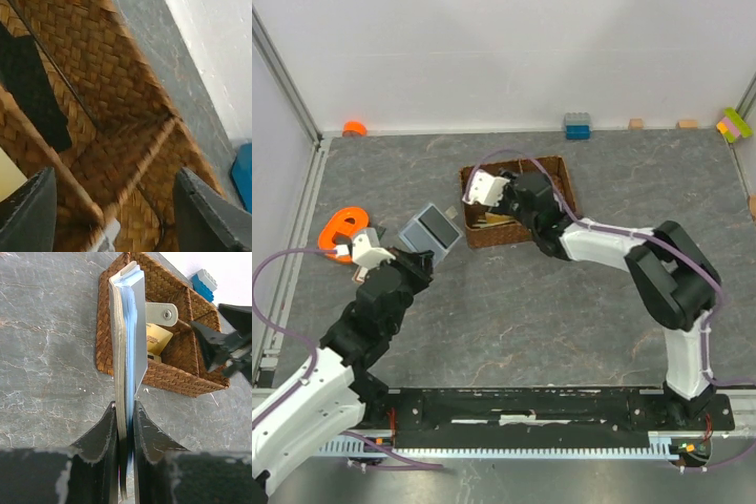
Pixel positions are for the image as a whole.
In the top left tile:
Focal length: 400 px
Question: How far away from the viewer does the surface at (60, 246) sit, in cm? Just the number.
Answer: 20.6

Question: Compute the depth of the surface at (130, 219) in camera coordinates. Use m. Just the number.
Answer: 0.321

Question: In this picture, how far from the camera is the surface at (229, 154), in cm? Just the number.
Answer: 45.1

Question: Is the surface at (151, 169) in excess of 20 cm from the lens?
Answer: yes

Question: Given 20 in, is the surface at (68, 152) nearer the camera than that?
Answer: yes

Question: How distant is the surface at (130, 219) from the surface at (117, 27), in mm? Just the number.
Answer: 158

